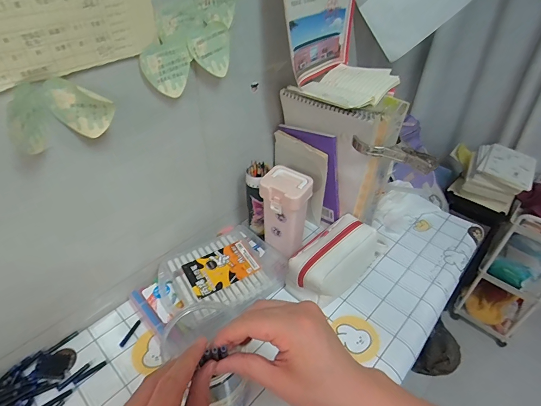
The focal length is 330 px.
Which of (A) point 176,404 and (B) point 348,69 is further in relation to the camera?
(B) point 348,69

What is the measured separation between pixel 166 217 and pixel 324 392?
40.9 cm

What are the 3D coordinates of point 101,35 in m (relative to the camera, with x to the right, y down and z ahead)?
(-0.187, -0.185, 0.362)

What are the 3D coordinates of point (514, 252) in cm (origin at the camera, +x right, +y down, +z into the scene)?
(101.3, 20.4, 135.9)

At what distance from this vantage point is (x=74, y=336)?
526mm

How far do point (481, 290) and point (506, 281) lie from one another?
25.4 cm

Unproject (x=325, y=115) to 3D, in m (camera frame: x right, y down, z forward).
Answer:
(0.099, -0.159, 0.595)

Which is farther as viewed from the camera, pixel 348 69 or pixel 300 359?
pixel 348 69

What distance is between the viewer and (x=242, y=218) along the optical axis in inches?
28.71

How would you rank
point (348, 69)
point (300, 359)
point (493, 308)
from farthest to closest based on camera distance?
point (493, 308) > point (348, 69) > point (300, 359)

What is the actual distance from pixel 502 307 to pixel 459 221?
3.117 feet

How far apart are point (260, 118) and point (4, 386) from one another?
0.57 metres

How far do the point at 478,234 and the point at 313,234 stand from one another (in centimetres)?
37.8

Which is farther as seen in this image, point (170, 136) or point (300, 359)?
point (170, 136)

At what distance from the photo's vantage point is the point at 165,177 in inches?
21.58

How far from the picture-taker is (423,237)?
0.73 metres

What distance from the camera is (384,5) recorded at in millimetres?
688

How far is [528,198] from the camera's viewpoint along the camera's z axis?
3.982 ft

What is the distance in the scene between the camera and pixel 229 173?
634mm

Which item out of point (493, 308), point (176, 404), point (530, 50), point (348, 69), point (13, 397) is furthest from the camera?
point (493, 308)

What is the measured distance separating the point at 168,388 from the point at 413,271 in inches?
21.71

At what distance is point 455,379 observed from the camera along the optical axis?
4.877ft

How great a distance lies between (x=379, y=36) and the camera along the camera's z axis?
734 millimetres
